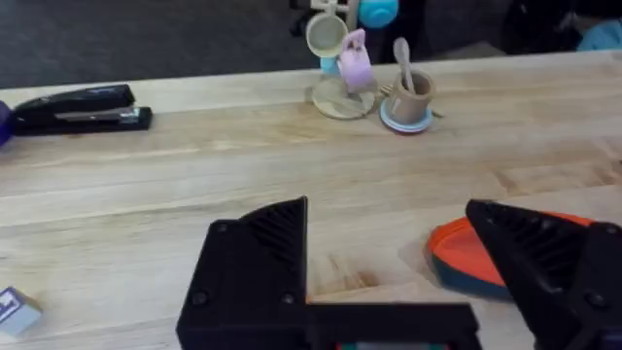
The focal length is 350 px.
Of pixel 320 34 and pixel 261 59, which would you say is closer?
pixel 320 34

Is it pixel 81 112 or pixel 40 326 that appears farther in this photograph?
pixel 81 112

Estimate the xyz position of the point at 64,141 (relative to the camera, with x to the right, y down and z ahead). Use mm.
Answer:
(-349, -53, 507)

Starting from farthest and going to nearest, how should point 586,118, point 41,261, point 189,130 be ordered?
point 586,118 > point 189,130 > point 41,261

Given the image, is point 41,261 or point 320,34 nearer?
point 41,261

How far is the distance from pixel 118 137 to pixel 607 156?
2.377 ft

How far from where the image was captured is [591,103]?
0.603 metres

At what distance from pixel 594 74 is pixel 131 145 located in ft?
2.665

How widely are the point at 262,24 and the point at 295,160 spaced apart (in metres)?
2.226

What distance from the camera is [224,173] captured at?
0.481 meters

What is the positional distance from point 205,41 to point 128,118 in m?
1.994

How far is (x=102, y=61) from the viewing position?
2.126m

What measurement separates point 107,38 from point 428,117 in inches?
95.56

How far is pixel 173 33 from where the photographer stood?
2.346m

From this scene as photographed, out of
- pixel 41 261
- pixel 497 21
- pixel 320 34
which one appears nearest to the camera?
pixel 41 261

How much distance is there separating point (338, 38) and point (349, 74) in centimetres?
5.1

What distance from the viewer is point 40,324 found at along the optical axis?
35.4 centimetres

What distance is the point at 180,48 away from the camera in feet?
7.358

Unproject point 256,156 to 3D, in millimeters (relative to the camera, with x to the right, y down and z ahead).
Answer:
(-74, -32, 503)

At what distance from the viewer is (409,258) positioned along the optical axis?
0.414m

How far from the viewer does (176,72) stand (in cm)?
208.5

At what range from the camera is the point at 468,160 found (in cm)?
51.1

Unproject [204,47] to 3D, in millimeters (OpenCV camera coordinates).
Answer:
(-661, -838, 2258)
